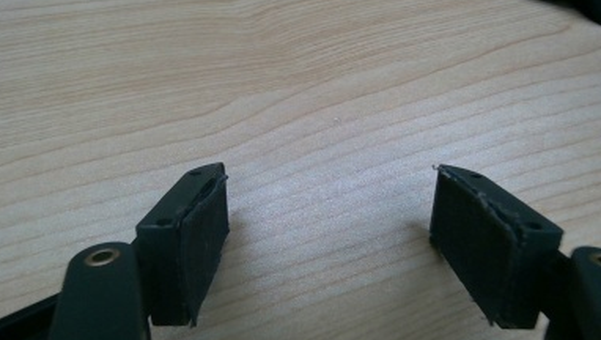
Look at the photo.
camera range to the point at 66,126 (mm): 122
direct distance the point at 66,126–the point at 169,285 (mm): 92
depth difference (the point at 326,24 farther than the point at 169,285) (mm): 88
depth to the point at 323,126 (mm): 124
